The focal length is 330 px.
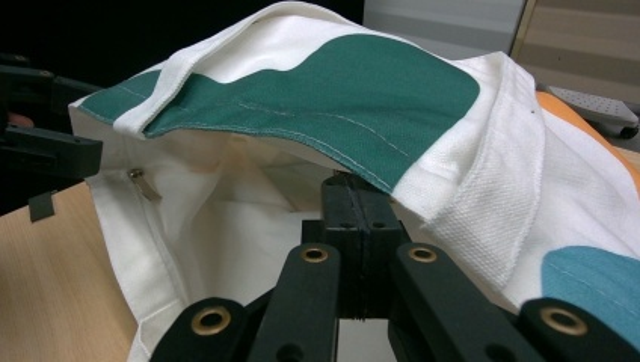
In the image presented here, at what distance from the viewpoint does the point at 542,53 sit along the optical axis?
1213 mm

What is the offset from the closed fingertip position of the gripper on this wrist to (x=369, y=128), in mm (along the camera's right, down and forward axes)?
(10, -26, 12)

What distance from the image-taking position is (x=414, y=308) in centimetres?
6.0

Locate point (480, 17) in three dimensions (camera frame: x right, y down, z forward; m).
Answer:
(0.629, -0.638, 1.271)

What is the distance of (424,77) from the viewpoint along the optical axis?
7.07 inches

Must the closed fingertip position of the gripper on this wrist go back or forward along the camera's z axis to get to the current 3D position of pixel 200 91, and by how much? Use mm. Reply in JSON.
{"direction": "forward", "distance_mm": 66}

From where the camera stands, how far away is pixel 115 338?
23.4 cm

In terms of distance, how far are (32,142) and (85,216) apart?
207 mm

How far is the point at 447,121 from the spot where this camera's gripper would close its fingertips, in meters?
0.059

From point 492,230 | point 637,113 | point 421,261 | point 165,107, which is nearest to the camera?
point 421,261

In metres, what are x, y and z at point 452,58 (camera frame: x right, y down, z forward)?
(0.577, -0.534, 1.422)

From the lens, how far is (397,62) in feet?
0.624

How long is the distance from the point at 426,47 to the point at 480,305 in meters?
1.619

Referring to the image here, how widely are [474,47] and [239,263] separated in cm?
142.1

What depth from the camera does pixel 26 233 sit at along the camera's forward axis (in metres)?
0.323

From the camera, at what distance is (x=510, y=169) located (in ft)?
0.353

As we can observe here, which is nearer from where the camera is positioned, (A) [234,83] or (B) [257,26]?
(A) [234,83]

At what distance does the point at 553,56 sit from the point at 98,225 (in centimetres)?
147.0

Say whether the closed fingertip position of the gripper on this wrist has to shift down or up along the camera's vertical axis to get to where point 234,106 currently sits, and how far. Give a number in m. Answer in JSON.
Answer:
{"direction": "up", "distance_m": 0.043}

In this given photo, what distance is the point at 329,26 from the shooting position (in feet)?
0.701

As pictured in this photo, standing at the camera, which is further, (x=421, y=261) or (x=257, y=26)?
(x=257, y=26)

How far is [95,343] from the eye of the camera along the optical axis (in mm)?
232

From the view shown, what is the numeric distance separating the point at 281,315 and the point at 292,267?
14mm

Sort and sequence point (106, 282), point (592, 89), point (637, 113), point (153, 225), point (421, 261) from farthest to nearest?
point (637, 113) > point (592, 89) > point (106, 282) > point (153, 225) > point (421, 261)

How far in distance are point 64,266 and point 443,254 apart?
339mm

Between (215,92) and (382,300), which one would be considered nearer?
(382,300)

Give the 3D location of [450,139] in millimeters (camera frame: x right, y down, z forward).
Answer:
(48, -15, 120)
